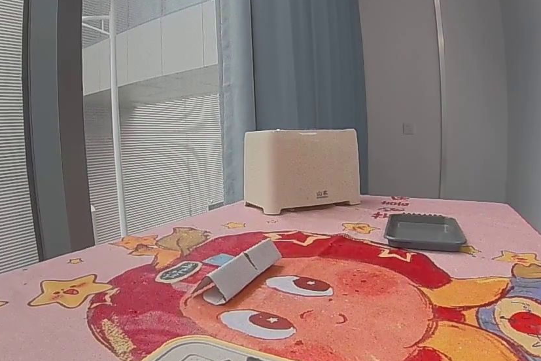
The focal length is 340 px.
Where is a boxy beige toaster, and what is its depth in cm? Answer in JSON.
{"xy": [296, 170], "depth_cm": 64.7}
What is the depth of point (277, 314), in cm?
26.5
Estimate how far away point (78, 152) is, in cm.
72.1
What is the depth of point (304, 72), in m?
1.51
